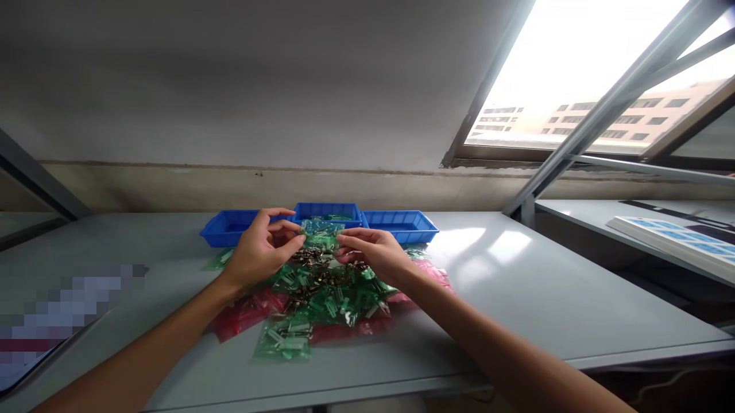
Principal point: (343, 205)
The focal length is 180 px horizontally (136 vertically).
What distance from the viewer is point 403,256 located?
23.0cm

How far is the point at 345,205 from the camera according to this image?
45.5cm

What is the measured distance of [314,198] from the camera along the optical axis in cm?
55.6

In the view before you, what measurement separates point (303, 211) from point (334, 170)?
17.6cm

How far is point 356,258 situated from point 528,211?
0.57 m

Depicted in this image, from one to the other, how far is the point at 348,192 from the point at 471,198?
15.98 inches

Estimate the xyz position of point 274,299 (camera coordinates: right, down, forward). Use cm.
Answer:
(-9.4, 17.1, 24.7)

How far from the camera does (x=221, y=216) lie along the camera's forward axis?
375mm

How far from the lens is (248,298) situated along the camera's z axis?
24.9 cm

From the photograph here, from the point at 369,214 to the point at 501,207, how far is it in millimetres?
494

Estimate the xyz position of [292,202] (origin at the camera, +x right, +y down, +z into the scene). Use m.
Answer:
(-0.158, -0.011, 0.561)

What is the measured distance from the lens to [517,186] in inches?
22.70

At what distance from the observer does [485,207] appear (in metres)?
0.61

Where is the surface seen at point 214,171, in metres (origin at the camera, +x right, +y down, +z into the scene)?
(-0.342, -0.117, 0.480)

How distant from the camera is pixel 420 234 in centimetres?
36.4

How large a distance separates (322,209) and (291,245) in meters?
0.23

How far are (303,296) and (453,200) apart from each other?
0.57 metres

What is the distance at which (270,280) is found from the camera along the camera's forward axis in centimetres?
27.1
